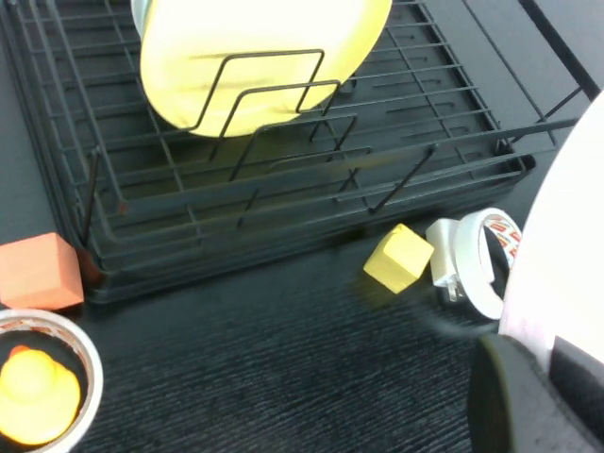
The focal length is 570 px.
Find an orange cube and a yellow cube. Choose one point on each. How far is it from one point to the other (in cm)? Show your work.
Orange cube: pixel (41, 277), depth ≈ 34.6 cm
Yellow cube: pixel (399, 260), depth ≈ 46.6 cm
Difference across the image ≈ 23.7 cm
Depth difference = 46.6 - 34.6 = 12.0 cm
Total distance = √(difference across the image² + depth difference²) = √(23.7² + 12.0²) = 26.6 cm
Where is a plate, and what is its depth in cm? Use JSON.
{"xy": [190, 35], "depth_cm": 39.8}
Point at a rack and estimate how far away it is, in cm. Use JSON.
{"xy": [206, 216], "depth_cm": 43.8}
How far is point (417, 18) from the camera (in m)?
0.69
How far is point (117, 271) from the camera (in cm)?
37.2
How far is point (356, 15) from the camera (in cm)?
45.8
